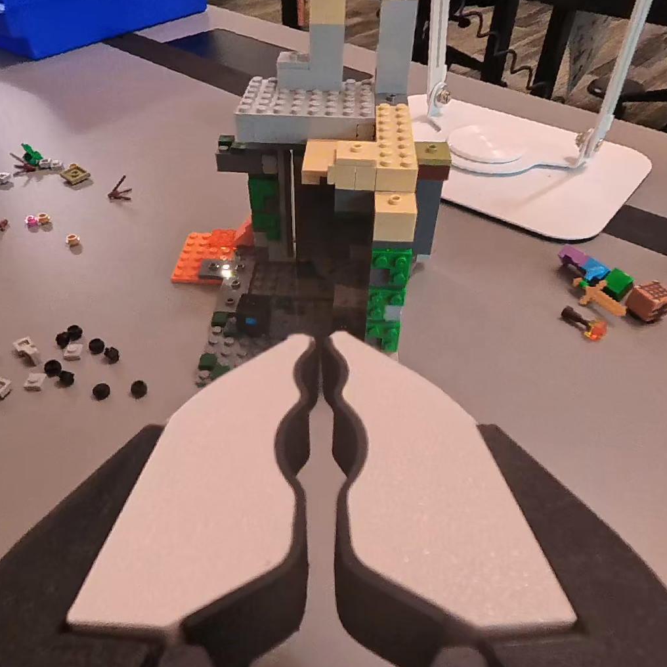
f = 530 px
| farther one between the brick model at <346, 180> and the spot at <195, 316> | The spot at <195, 316> |
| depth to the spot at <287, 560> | 6.9 cm |
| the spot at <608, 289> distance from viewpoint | 30.5 cm |
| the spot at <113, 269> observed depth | 32.4 cm |
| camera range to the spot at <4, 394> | 24.5 cm |
